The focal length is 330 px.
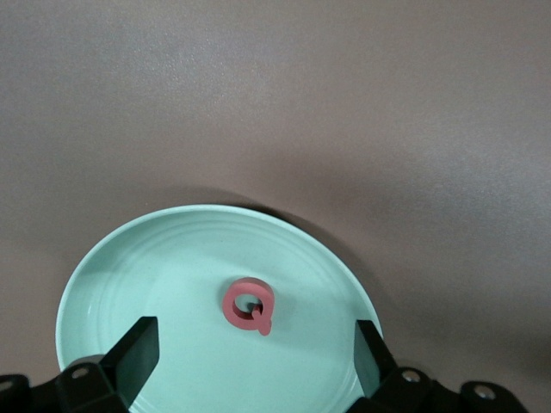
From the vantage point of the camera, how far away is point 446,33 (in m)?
0.174

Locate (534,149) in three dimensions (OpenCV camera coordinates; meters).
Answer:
(0.144, -0.034, 0.186)

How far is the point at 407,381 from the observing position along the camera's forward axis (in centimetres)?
10.2

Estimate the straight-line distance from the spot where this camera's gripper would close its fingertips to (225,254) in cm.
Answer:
5.8

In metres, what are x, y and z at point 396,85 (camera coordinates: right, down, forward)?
(0.065, -0.068, 0.182)

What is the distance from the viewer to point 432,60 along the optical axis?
178 millimetres

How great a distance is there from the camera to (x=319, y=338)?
21.6 centimetres

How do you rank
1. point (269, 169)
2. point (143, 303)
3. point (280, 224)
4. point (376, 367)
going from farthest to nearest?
1. point (143, 303)
2. point (269, 169)
3. point (280, 224)
4. point (376, 367)

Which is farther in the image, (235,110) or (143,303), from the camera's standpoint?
(143,303)

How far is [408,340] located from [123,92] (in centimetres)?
23.5

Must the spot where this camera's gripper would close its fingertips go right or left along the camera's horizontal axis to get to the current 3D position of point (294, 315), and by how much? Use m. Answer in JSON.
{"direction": "right", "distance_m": 0.020}

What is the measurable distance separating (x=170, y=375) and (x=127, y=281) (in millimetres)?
74

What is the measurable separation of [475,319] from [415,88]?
0.150 m

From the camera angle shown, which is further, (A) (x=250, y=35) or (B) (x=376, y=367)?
(A) (x=250, y=35)

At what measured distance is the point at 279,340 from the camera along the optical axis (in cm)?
21.9

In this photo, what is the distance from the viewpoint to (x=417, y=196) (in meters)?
0.196

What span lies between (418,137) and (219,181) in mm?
118

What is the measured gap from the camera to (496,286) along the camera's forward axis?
20.7cm

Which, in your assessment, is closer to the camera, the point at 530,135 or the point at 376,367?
the point at 376,367

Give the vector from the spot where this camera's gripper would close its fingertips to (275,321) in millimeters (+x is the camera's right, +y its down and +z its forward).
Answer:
(9, 10, 51)

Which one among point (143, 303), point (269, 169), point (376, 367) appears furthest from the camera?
point (143, 303)

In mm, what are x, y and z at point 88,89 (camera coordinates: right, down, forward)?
(-110, -70, 192)

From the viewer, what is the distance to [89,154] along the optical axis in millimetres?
202

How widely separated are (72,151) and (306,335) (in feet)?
0.612

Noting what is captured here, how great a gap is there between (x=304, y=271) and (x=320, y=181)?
0.181 ft

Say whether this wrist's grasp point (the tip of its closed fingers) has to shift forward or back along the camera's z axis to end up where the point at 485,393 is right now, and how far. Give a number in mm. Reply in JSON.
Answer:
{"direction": "back", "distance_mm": 70}

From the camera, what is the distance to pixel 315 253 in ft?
0.628
